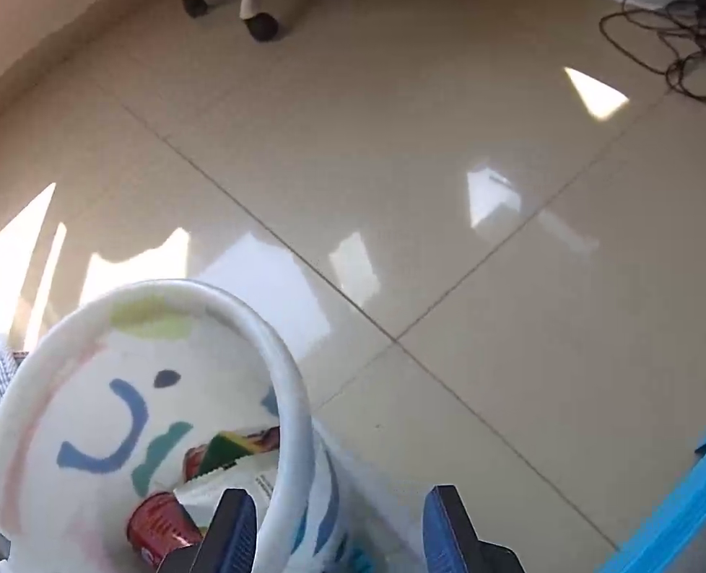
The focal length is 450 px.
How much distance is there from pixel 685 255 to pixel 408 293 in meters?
0.379

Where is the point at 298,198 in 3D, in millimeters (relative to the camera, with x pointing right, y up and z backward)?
(-76, 127, -682)

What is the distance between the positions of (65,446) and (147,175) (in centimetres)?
64.0

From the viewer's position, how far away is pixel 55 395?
236mm

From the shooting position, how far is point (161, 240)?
2.237 ft

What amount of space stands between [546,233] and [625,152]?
9.06 inches

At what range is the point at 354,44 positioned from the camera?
0.905 metres

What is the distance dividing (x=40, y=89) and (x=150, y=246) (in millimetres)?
982

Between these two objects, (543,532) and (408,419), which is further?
(408,419)

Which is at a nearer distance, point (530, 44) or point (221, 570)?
point (221, 570)

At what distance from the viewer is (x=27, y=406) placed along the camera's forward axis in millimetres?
222

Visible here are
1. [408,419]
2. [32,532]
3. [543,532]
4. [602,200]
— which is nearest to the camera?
[32,532]

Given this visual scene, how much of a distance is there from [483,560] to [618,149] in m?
0.737

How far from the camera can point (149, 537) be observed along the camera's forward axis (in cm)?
23.8

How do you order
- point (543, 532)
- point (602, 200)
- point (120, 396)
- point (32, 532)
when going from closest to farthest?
point (32, 532)
point (120, 396)
point (543, 532)
point (602, 200)

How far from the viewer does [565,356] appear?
493 millimetres

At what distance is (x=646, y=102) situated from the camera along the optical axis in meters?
0.701

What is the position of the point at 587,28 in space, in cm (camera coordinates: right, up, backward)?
(49.6, 56.8, -84.6)

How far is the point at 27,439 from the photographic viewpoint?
0.217 meters

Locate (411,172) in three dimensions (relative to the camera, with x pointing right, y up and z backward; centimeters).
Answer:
(8.4, 16.4, -67.5)

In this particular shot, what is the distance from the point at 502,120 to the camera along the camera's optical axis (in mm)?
713

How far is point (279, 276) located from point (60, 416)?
390 mm

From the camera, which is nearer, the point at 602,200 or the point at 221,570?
the point at 221,570
